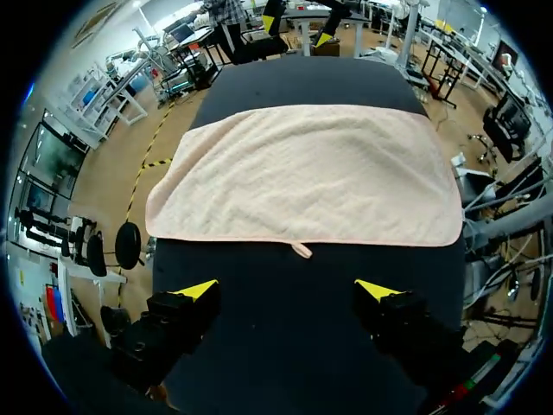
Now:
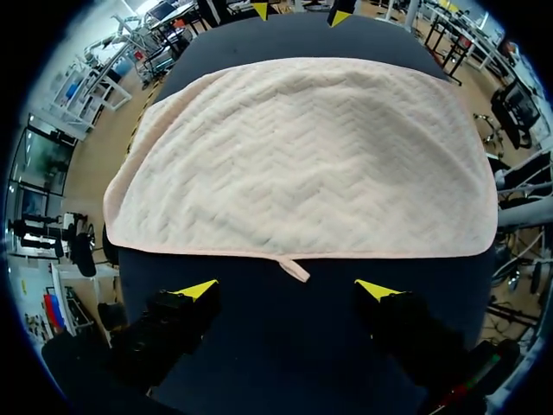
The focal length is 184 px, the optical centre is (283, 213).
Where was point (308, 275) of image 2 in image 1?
[310, 253]
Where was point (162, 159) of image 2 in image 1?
[206, 174]
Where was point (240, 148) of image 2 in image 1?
[267, 171]
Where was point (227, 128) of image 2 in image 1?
[257, 157]
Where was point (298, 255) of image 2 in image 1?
[305, 240]
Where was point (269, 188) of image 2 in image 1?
[286, 198]
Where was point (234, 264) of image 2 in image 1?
[261, 247]
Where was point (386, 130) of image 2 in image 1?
[364, 160]
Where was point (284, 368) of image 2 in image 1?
[293, 331]
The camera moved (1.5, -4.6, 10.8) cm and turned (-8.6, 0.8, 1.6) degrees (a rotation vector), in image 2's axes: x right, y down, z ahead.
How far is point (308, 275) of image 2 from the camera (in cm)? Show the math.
Same point in image 1: (310, 253)
Lens distortion: small
Corrected for the turn = (310, 253) rotated by (8.6, -0.8, -1.6) degrees = (308, 224)
Shift in y = 224 - 275 = -51 px
Pixels from centre = 224 - 213 = 11 px
Depth = (focal length × move down - pixels from centre × move ahead) / shift = (184 × (-4.6) - 11 × 10.8) / (-51) = (-846.4 - 118.8) / (-51) = -965.2 / (-51) = 18.9 cm
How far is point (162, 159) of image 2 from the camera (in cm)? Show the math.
Same point in image 1: (206, 174)
Lens distortion: too large to triangulate
Depth ≈ 22.9 cm
